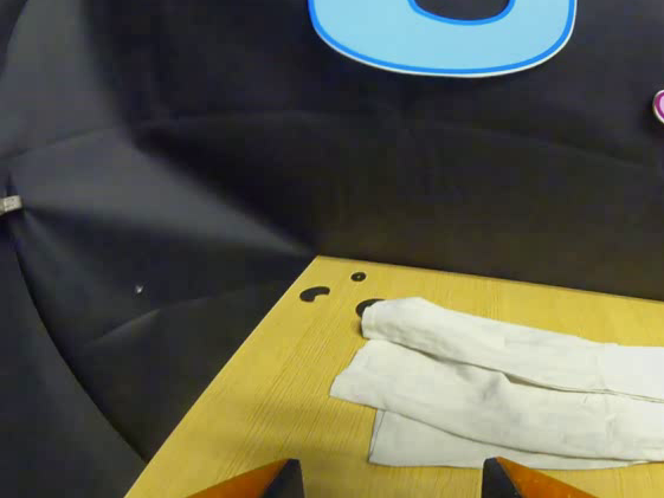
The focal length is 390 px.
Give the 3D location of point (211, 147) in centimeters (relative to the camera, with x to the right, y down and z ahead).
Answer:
(-17.6, -16.8, 51.1)

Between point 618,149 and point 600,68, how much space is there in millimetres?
116

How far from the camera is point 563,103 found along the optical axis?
334mm

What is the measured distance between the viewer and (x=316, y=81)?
16.13 inches

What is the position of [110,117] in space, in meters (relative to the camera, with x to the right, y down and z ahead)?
(-0.352, -0.242, 0.487)

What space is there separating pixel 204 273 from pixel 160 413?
12.13 inches

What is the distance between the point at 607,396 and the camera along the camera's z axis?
30.5 centimetres

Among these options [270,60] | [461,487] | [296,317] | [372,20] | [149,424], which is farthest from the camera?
[149,424]

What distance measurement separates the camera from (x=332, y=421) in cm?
33.0

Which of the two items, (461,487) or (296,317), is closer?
(461,487)

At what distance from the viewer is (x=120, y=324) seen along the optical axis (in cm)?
58.0

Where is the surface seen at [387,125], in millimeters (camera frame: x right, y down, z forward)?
(60, -168, 428)

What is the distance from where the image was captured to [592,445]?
0.825ft

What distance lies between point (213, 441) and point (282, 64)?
467 millimetres

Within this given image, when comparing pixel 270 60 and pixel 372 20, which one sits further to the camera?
pixel 270 60

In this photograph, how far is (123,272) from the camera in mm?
571

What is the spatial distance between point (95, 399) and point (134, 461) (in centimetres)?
15.8

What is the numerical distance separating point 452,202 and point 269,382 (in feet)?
1.121

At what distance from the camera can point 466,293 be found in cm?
53.4

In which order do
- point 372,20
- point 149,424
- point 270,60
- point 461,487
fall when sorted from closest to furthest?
point 461,487 < point 372,20 < point 270,60 < point 149,424

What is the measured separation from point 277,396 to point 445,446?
18.1 cm

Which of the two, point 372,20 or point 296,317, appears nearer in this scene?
point 372,20

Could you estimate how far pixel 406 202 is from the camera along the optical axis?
1.656 ft
